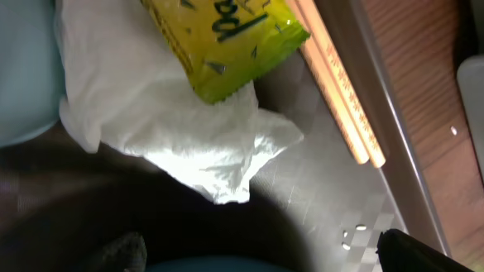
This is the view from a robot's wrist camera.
Check the wrist cam and decide if the hand goes up or down to aim at the light-blue bowl near (31, 73).
=> The gripper should go up.
Is the light-blue bowl near (31, 73) left or right of the gripper, and by how much?
=> About 71 mm to the left.
From the jaws, how far left or right is the green-yellow snack wrapper?
=> About 11 mm to the left.
How far into the scene is the green-yellow snack wrapper, counting from the camera?
=> Estimated at 102 mm.
I'd like to know the vertical offset, gripper frame, from my fingers' line to the green-yellow snack wrapper.
=> Estimate: 66 mm up.
